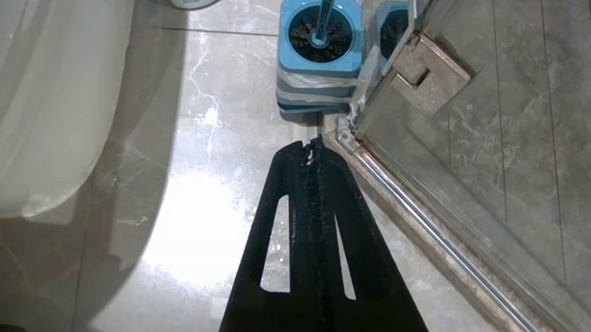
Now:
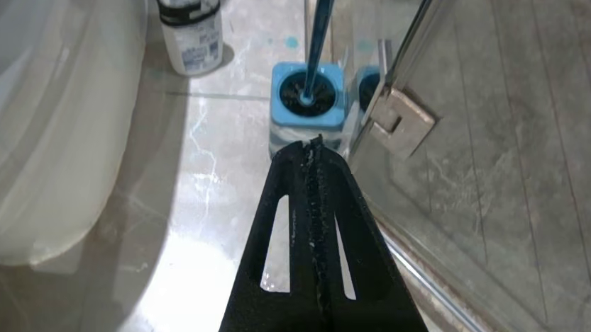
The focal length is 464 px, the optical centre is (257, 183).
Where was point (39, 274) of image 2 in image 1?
[35, 225]
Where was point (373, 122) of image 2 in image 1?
[396, 72]
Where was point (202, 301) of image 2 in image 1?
[206, 256]
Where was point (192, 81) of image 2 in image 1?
[191, 14]
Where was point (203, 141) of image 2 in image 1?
[204, 84]
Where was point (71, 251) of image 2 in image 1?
[67, 203]
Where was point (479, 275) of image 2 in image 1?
[497, 233]
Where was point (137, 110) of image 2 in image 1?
[131, 47]
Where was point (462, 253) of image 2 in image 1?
[482, 209]
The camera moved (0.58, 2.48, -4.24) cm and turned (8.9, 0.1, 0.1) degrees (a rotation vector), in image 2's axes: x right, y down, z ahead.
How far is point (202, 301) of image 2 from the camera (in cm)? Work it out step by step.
Match in image 1: (206, 256)
Lens distortion: small
Without the rotation = (206, 256) rotated by (-8.9, -0.1, -0.1) degrees = (203, 332)
Parallax in y = 332 - 301 = 31 px
Pixels from centre = 332 - 183 = 149 px
Depth = (focal length · move down - pixels from centre · move ahead) / parallax = (464 · 2.48 - 149 · (-4.24)) / 31 = (1150.72 - (-631.76)) / 31 = 1782.48 / 31 = 57.5 cm
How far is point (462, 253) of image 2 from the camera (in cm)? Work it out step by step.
Match in image 1: (482, 209)
Lens distortion: small
Without the rotation = (482, 209) rotated by (-8.9, -0.1, -0.1) degrees = (486, 282)
Parallax in y = 282 - 253 = 29 px
Pixels from centre = 282 - 183 = 99 px
Depth = (focal length · move down - pixels from centre · move ahead) / parallax = (464 · 2.48 - 99 · (-4.24)) / 29 = (1150.72 - (-419.76)) / 29 = 1570.48 / 29 = 54.2 cm
